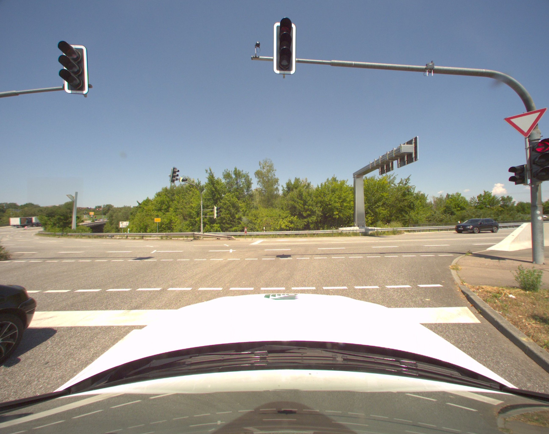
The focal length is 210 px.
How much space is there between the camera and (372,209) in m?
31.8

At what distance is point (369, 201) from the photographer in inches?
1263

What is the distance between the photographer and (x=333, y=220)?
102 ft

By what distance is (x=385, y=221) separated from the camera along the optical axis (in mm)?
31742

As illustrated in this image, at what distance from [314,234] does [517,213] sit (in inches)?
3136

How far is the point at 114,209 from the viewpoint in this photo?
78768mm

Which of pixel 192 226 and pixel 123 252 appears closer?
pixel 123 252

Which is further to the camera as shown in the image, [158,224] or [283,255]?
[158,224]

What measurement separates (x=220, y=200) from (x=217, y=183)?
9.62 ft

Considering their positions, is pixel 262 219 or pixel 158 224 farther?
pixel 158 224

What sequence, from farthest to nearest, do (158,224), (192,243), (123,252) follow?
(158,224) > (192,243) > (123,252)

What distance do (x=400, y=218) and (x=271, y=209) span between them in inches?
780

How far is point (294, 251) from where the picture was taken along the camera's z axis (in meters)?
10.3

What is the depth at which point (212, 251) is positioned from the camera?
11075 mm

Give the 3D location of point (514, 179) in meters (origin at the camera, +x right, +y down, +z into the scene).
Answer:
(7.19, -1.10, 6.25)

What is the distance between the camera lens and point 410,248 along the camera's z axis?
10.3 m

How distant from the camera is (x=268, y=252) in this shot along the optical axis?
32.9 feet

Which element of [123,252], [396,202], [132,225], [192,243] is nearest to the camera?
[123,252]

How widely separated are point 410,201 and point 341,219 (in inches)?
453

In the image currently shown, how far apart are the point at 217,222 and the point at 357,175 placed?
20.5m

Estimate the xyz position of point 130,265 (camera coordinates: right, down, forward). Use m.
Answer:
(-5.33, 1.76, 7.41)

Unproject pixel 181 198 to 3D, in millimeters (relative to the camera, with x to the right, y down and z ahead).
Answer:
(-18922, -3260, 40053)

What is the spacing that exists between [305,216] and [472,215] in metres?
80.1
